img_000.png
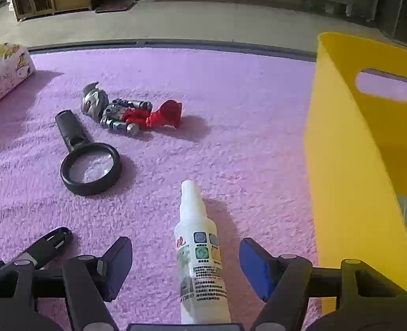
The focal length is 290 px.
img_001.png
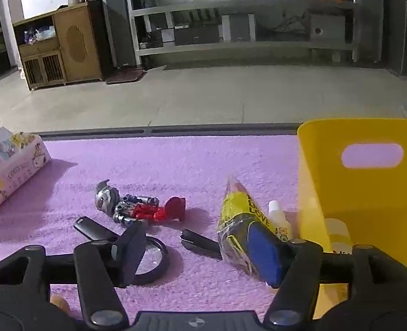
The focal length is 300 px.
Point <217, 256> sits three hundred seven millimetres from the camera.
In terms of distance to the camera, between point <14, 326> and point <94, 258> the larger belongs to point <94, 258>.
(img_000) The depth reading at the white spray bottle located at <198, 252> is one hundred eighty-two millimetres.
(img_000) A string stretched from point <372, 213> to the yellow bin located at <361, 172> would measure twenty-six millimetres.
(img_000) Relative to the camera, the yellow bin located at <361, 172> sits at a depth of one hundred thirty-nine millimetres.
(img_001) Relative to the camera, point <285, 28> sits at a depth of two thousand one hundred thirty-six millimetres.
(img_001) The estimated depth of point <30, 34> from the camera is two thousand one hundred millimetres.
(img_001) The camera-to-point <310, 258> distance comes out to eighty-four millimetres.
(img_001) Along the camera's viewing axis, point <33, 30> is two thousand eighty-three millimetres out.
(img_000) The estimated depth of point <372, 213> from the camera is one hundred twenty-two millimetres.
